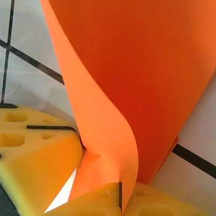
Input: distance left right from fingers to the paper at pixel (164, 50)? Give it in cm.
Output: 1.2 right
